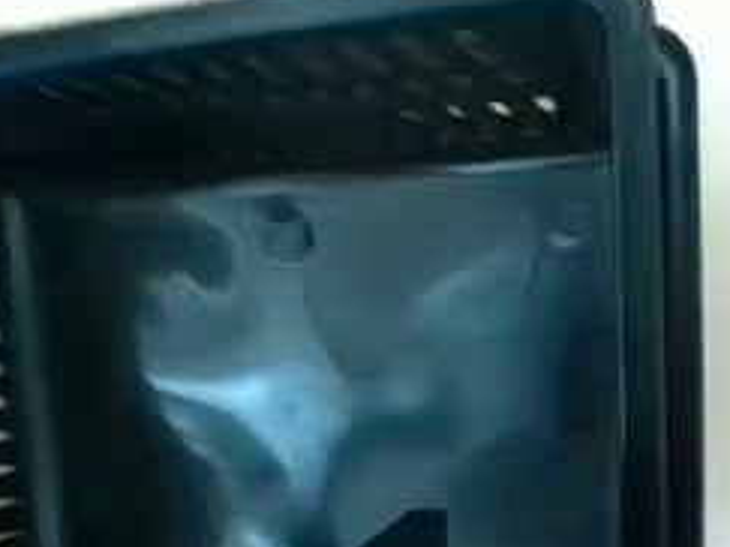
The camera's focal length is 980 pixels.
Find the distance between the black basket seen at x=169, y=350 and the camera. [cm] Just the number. 21.9
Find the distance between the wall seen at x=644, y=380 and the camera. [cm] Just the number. 10.7
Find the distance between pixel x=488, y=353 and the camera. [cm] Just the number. 19.1
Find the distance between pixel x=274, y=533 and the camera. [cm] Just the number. 21.1
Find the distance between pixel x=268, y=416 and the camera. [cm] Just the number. 21.1
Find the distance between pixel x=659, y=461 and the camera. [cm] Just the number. 10.5
